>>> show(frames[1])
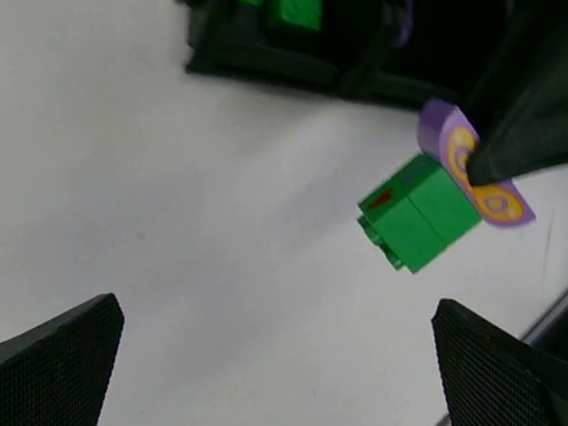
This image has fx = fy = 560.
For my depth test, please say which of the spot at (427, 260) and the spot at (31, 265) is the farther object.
the spot at (31, 265)
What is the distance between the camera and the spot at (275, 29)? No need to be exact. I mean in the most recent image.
approx. 40 centimetres
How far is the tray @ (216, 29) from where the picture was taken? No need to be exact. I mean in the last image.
approx. 33 centimetres
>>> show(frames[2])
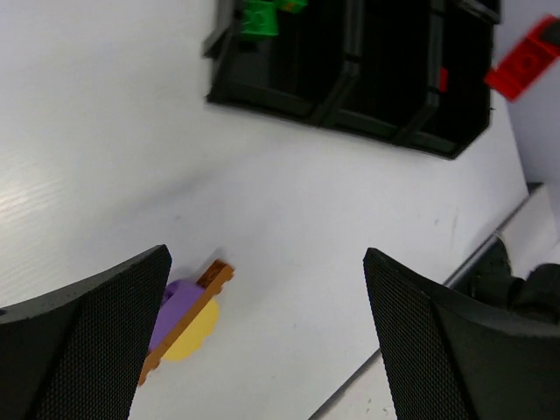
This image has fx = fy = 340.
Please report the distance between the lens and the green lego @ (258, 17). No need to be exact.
approx. 33 centimetres
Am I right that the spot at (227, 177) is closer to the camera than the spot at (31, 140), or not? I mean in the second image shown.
no
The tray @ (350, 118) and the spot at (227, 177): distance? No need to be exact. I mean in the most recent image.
approx. 15 centimetres
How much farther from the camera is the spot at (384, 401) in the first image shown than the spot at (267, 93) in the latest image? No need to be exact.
15 centimetres
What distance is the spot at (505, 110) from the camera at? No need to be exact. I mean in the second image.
approx. 61 centimetres
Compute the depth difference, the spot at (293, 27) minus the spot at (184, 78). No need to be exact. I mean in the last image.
approx. 6 centimetres
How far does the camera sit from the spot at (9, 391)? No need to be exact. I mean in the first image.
approx. 9 centimetres
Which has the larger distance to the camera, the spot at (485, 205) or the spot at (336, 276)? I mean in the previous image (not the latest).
the spot at (336, 276)
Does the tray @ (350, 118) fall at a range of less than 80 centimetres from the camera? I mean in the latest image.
yes
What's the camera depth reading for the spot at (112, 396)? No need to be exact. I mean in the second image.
approx. 10 centimetres
